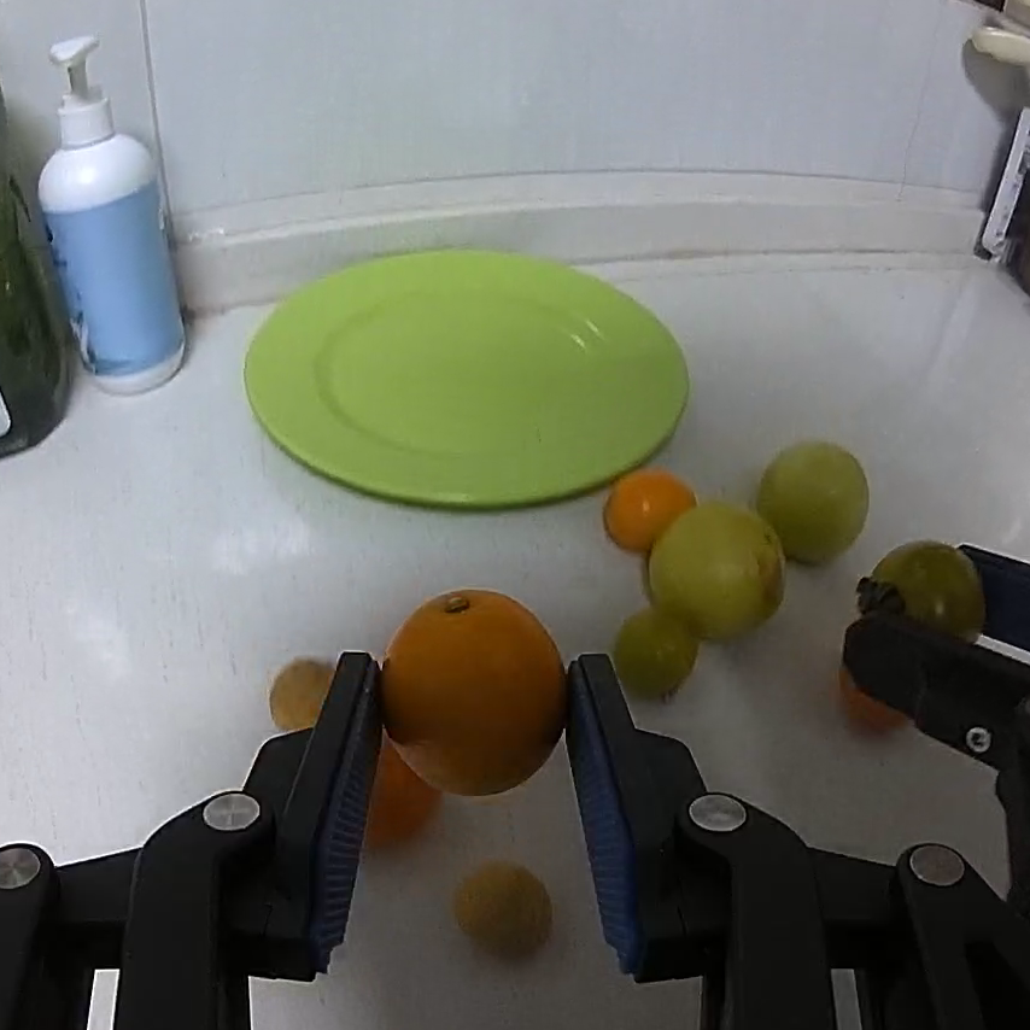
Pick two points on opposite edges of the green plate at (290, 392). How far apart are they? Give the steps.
Actual size: about 21.8 cm
Edge pixels: (244, 379), (689, 379)
Apparent size = 689 - 244 = 445 px
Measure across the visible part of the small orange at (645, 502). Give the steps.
Actual size: about 3.5 cm
Edge pixels: (612, 539), (672, 475)
Apparent size = sqrt((672 - 612)^2 + (539 - 475)^2) = 88 px
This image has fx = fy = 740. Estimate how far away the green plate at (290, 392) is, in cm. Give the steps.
Depth = focal length * actual size / apparent size = 740 * 21.8 / 445 = 36.3 cm
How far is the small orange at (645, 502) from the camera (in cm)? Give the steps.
Depth = focal length * actual size / apparent size = 740 * 3.5 / 88 = 29.4 cm
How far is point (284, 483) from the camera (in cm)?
32.1
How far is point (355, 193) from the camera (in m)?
0.427
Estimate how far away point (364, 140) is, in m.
0.406
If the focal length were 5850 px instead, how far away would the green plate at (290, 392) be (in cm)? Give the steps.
Depth = focal length * actual size / apparent size = 5850 * 21.8 / 445 = 286.6 cm
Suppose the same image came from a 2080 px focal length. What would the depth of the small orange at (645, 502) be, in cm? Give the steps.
Depth = focal length * actual size / apparent size = 2080 * 3.5 / 88 = 82.7 cm
